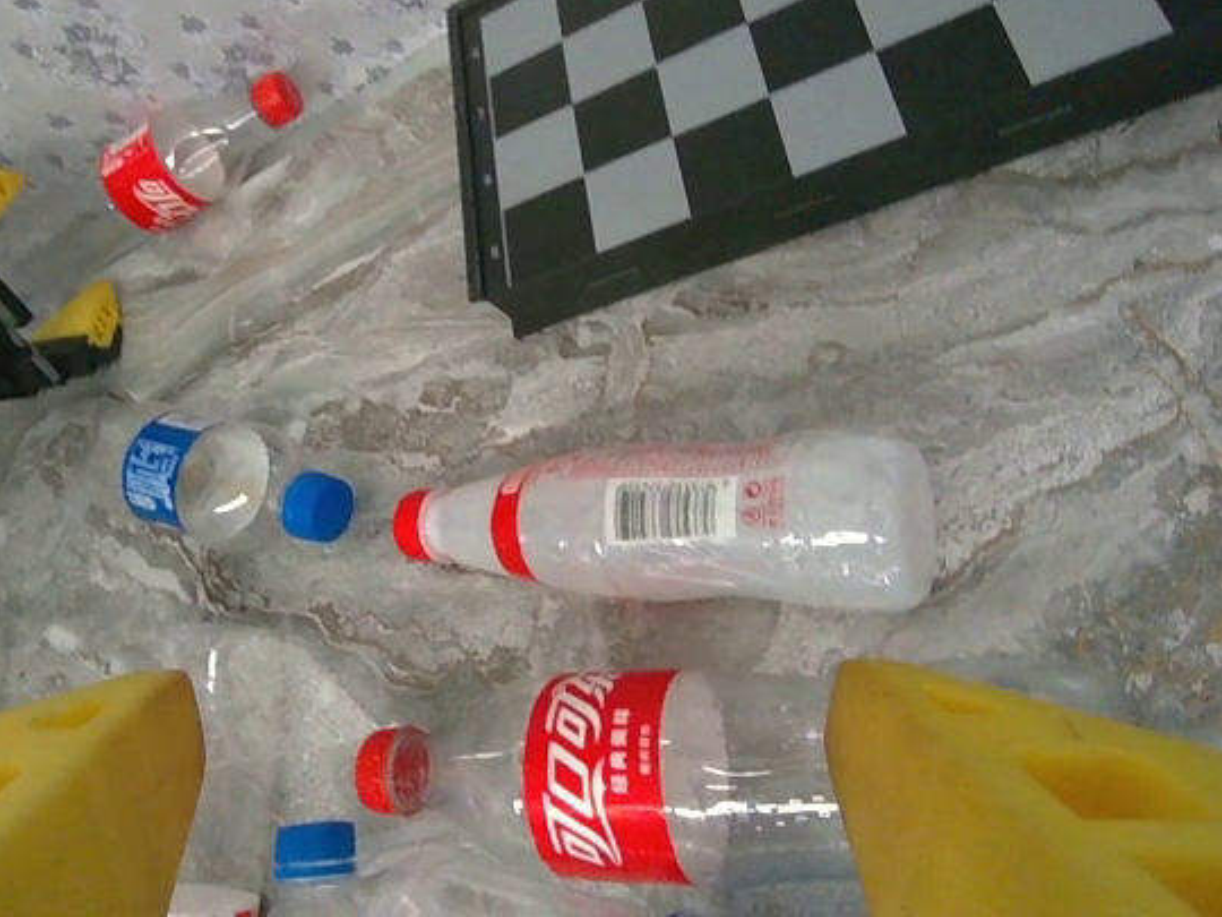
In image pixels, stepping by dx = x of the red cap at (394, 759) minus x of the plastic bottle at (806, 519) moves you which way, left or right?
left

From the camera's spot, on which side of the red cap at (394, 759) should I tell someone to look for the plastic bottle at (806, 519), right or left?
right

